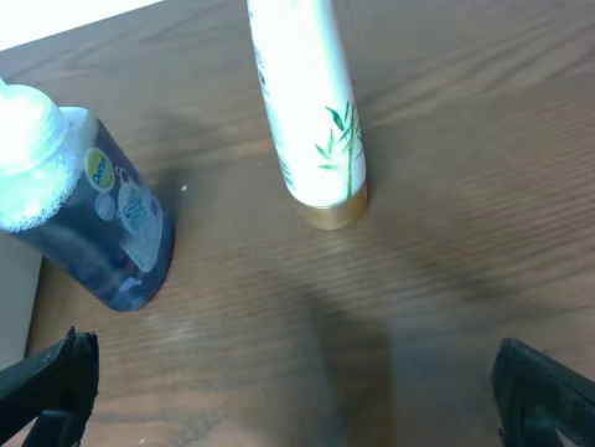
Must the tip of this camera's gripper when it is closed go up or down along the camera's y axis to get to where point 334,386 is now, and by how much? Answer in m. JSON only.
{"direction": "down", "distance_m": 0.046}

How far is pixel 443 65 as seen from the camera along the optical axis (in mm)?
324

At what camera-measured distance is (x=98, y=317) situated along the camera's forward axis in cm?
25.2

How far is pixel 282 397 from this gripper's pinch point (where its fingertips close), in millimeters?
118

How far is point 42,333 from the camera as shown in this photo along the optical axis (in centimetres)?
25.4

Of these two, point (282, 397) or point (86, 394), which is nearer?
point (86, 394)

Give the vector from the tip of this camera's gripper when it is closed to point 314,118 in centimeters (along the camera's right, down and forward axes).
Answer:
(0.9, -8.3, 9.0)

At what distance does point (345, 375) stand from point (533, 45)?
0.293 metres

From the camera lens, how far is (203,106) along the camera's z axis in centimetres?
36.3

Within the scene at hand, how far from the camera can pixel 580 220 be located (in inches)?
8.69

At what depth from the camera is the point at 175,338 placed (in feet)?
0.761

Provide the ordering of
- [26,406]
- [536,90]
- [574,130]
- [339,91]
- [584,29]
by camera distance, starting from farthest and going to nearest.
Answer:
[584,29]
[536,90]
[574,130]
[339,91]
[26,406]

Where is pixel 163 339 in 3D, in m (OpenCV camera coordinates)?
(-0.078, 0.067, 0.233)

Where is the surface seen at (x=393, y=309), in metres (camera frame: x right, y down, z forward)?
(0.051, 0.046, 0.214)

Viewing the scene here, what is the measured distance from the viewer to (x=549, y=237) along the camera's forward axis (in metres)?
0.219

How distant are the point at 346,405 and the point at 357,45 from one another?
0.305 metres

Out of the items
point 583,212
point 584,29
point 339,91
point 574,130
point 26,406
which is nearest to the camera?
point 26,406

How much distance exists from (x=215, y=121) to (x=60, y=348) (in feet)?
0.945

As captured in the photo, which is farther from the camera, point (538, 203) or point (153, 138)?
point (153, 138)

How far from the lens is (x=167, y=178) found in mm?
316

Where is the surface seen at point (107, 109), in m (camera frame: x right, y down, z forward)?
(-0.189, -0.112, 0.394)

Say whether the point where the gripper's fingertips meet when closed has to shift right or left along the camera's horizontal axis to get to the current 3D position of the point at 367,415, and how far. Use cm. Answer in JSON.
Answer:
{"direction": "right", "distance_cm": 3.4}

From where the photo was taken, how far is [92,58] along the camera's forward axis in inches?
18.48

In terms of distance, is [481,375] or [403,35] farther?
[403,35]

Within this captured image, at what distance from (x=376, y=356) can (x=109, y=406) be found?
0.146 m

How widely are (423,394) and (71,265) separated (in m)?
0.187

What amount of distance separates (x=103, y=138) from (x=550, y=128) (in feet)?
0.906
